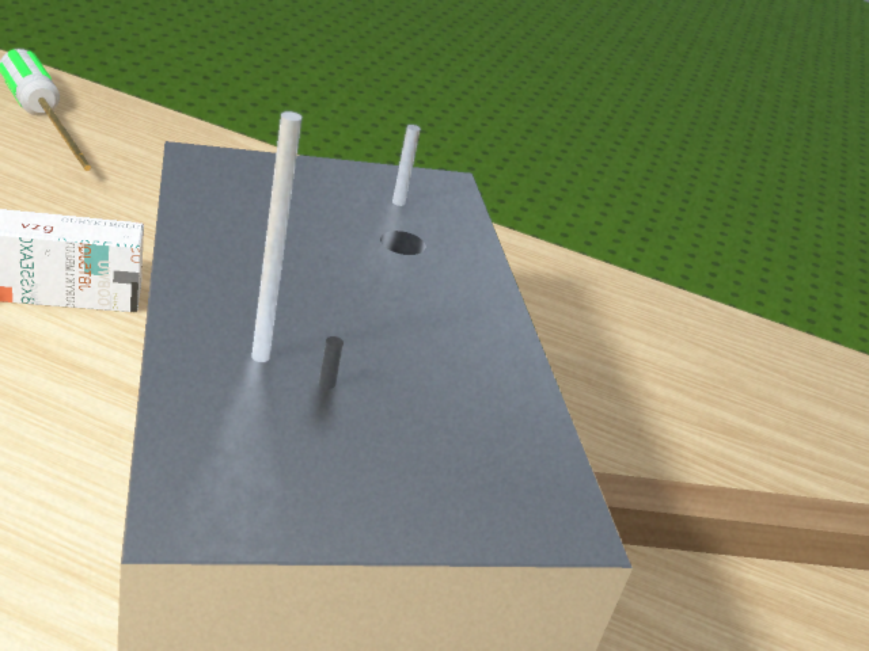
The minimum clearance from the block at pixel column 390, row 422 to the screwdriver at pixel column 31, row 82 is 10cm.
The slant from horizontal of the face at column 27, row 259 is 90°.
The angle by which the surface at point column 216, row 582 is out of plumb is 0°.
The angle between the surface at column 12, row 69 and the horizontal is 52°.
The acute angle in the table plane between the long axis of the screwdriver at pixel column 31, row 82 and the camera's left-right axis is 57°.
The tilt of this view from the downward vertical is 56°.
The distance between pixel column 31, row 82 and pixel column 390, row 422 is 33cm.
